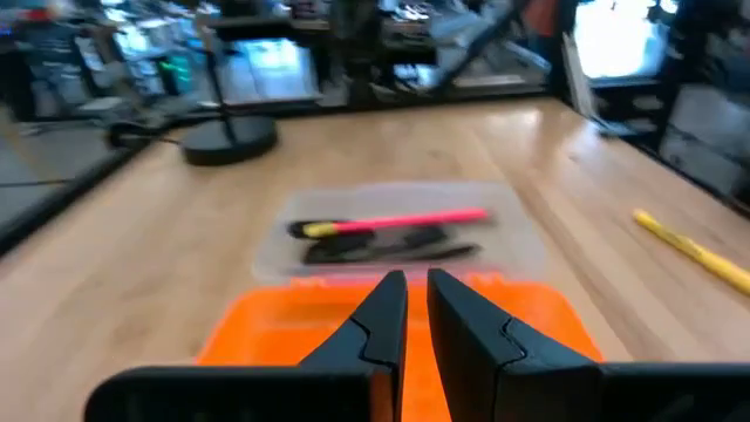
The approach-axis offset between the TCP and the yellow highlighter is 16.8 cm.
To bring the tool in line with the yellow highlighter, nudge it right.
